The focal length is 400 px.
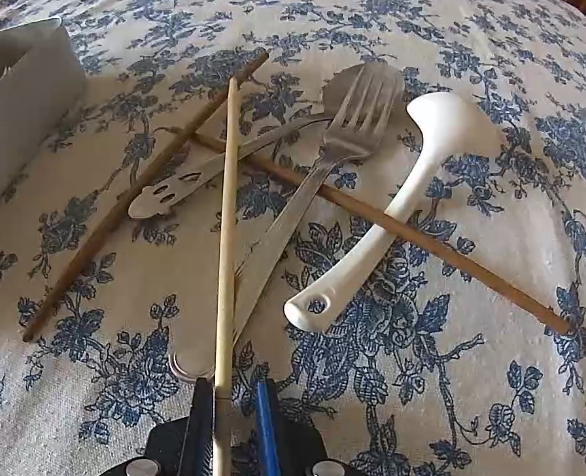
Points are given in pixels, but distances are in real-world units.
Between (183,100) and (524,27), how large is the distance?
1.192 feet

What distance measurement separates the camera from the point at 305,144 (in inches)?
7.69

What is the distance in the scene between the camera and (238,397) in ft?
0.406

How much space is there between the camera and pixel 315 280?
141 mm

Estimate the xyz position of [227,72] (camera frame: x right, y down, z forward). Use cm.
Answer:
(-3.8, -10.6, 23.9)

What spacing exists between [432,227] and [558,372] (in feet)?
0.265

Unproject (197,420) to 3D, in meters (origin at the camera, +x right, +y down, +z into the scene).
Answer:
(-0.023, 0.045, 0.091)

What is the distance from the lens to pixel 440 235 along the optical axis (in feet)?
0.540

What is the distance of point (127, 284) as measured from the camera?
0.486 feet

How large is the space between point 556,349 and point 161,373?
154 mm

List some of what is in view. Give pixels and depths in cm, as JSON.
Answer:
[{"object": "cream chopstick", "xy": [225, 271], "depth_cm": 14.4}, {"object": "metal fork", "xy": [342, 134], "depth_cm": 19.4}, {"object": "metal spoon", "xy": [277, 133], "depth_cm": 19.1}, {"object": "white ladle spoon", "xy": [418, 183], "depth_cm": 16.9}]

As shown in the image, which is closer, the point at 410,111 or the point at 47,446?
the point at 47,446

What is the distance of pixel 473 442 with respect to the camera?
0.114 meters

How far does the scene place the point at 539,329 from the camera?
0.139 meters

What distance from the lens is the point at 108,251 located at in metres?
0.158

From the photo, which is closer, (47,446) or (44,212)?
(47,446)

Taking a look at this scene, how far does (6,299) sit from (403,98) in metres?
0.234
